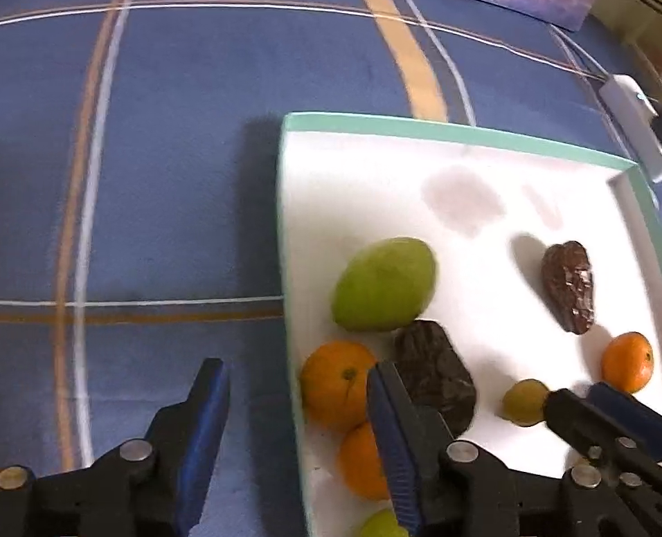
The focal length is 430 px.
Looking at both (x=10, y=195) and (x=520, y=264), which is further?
(x=520, y=264)

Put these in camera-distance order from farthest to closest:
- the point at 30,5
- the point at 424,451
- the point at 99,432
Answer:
the point at 30,5
the point at 99,432
the point at 424,451

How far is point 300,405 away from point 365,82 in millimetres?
203

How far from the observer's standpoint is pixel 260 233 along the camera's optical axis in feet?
0.681

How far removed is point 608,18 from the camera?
46.8 centimetres

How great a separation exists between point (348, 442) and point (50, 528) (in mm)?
120

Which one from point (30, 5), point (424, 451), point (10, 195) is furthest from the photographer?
point (30, 5)

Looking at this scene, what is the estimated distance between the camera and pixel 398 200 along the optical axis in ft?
0.762

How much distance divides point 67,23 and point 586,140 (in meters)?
0.430

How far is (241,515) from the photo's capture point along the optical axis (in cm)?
15.8

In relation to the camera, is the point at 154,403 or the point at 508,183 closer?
the point at 154,403

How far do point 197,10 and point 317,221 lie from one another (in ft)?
0.623

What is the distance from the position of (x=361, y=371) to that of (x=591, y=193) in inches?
9.77

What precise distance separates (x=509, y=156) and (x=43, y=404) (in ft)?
0.983

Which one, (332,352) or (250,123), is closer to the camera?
(332,352)

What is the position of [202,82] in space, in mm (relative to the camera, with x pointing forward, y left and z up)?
(230, 76, 112)

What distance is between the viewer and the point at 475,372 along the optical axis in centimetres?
20.6

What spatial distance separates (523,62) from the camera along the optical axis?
0.330 m

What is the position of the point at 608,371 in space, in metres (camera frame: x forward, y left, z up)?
(0.217, -0.173, -0.064)

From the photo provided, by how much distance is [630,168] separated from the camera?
281 millimetres

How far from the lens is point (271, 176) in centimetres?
22.0

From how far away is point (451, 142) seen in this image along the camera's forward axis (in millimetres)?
240

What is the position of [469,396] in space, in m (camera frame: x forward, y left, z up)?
(0.169, -0.059, -0.054)
